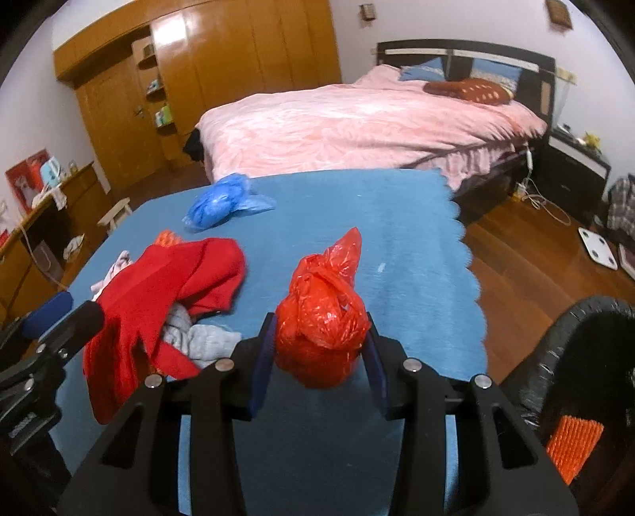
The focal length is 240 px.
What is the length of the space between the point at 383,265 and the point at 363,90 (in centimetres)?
149.5

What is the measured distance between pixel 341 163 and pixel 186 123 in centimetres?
273.4

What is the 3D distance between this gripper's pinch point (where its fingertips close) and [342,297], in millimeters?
33

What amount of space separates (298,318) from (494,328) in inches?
31.13

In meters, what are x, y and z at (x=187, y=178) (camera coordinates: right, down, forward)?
(-1.356, -0.858, 2.150)

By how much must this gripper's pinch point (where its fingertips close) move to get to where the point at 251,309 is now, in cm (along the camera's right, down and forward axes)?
(-5.5, 0.3, 6.0)

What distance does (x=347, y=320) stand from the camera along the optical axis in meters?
0.097

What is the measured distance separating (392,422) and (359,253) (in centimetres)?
10.3

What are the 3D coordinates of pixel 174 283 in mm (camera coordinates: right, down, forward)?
(-108, 17, 158)

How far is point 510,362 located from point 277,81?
3387mm

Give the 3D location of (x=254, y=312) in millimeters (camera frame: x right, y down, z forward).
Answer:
(-51, 41, 186)

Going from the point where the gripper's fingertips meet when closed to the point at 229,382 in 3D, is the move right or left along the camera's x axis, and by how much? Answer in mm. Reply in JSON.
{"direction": "left", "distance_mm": 31}

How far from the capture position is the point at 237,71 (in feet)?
6.955

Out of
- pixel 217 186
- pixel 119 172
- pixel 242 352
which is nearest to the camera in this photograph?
pixel 242 352

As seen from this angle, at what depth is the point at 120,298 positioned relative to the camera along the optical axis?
0.452 feet

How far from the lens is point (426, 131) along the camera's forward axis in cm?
59.7

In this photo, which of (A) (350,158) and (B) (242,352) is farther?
(A) (350,158)

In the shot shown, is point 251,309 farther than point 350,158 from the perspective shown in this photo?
No

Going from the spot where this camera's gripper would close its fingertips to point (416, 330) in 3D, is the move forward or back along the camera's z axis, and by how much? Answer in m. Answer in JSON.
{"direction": "forward", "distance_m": 0.025}

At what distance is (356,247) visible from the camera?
5.48 inches

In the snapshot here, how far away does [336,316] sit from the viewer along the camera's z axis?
0.320 feet

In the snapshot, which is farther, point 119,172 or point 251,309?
point 119,172

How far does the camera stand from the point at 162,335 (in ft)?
0.428

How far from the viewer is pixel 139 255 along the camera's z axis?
281mm

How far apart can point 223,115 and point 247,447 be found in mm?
1281

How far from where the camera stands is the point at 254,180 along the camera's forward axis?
37.7 centimetres

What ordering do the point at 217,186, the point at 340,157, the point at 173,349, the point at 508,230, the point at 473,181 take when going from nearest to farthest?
the point at 173,349 → the point at 217,186 → the point at 340,157 → the point at 473,181 → the point at 508,230
